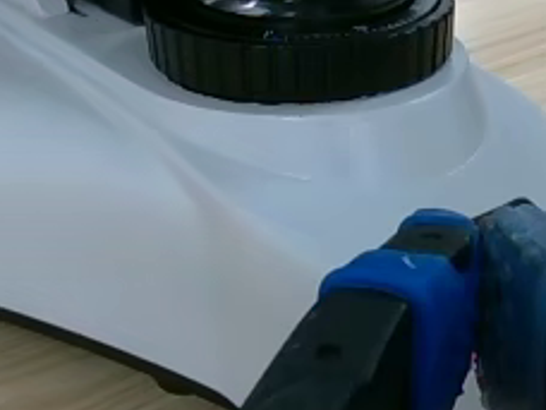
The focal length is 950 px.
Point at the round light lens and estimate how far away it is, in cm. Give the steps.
Pixel: (298, 29)
Edges: (148, 39), (454, 26)
Apparent size = sqrt((454 - 148)**2 + (39 - 26)**2) = 306 px
Physical size ~ 6.1 cm
Distance from the camera = focal length * physical size / apparent size = 950 * 6.1 / 306 = 18.9 cm
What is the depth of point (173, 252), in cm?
18.3
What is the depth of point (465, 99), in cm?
19.4
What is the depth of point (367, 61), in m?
0.179
